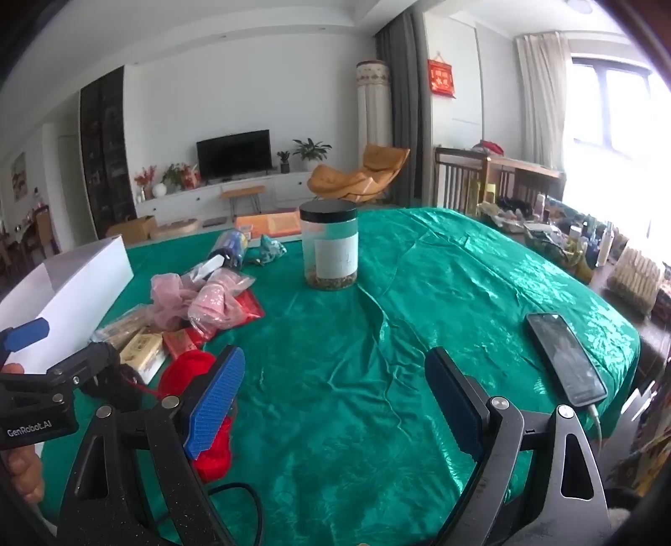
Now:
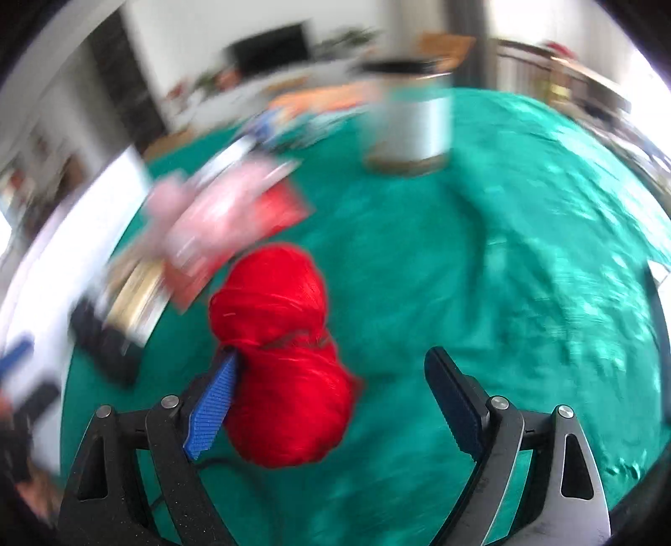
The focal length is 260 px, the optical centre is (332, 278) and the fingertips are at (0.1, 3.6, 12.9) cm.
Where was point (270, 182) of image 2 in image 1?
[241, 288]
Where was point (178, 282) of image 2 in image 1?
[174, 349]
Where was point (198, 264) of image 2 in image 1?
[194, 338]
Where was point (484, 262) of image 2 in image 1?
[377, 336]
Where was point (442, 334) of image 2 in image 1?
[346, 376]
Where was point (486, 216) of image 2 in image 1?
[380, 311]
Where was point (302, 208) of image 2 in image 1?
[258, 311]
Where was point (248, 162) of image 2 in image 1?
[224, 272]
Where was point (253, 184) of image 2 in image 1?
[232, 288]
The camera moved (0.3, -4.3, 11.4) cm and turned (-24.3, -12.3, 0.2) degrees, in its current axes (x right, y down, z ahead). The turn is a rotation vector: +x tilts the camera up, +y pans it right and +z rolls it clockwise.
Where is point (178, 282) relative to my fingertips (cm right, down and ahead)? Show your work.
Same point in image 1: (174, 349)
Lens distortion: too large to triangulate
Depth by eye ≈ 18.7 cm
Right of the camera ≈ -12.6 cm
Down from the camera ≈ 0.3 cm
Offset = (right, down, depth) - fingertips = (-12.6, 0.3, 18.7) - (0.1, 3.6, 12.9) = (-12.7, -3.3, 5.8) cm
Is that point where the fingertips would close? no
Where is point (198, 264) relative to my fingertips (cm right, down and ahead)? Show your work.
Same point in image 1: (194, 338)
Lens distortion: too large to triangulate
Depth by eye ≈ 18.5 cm
Right of the camera ≈ -10.5 cm
Down from the camera ≈ -1.1 cm
Offset = (right, down, depth) - fingertips = (-10.5, -1.1, 18.5) - (0.1, 3.6, 12.9) = (-10.6, -4.7, 5.6) cm
Is that point where the fingertips would close? no
